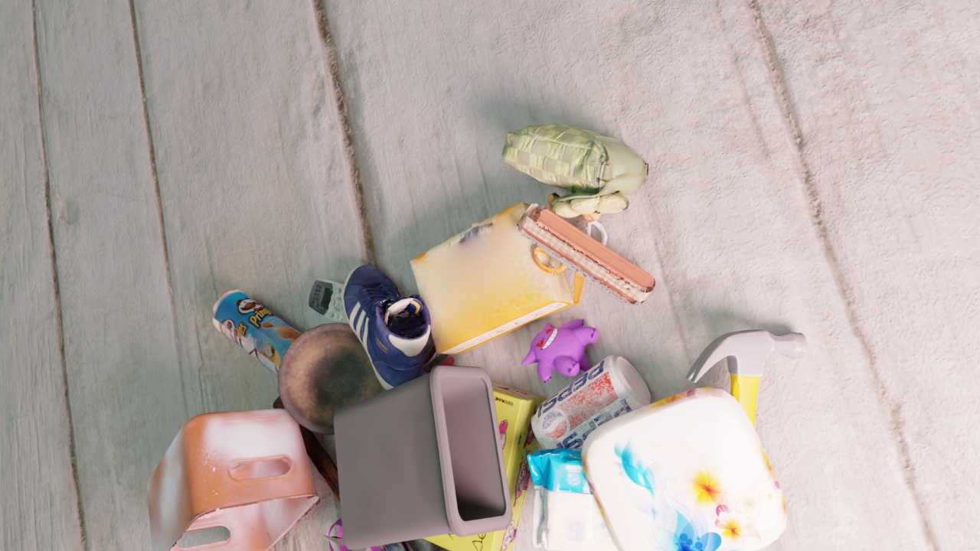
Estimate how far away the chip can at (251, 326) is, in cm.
116.0
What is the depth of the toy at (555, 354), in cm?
90.4
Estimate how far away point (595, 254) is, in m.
0.836
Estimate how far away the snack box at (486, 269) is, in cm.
95.5
